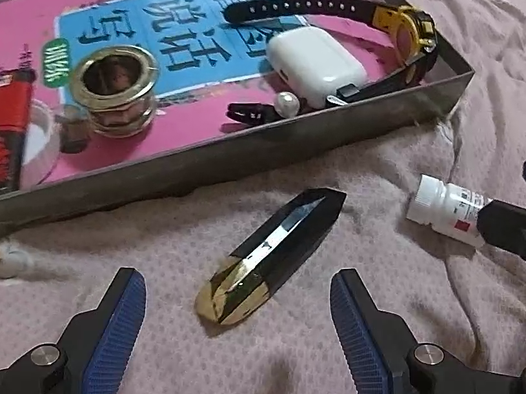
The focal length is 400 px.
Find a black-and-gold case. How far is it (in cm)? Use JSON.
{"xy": [271, 257], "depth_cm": 16.4}
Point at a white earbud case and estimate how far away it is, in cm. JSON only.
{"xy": [315, 66], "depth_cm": 20.4}
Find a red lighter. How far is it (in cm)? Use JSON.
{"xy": [2, 137], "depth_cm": 15.5}
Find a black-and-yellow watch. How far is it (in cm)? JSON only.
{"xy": [403, 34], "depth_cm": 22.5}
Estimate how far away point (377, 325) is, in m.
0.088
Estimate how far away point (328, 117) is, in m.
0.177
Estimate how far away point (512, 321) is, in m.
0.156
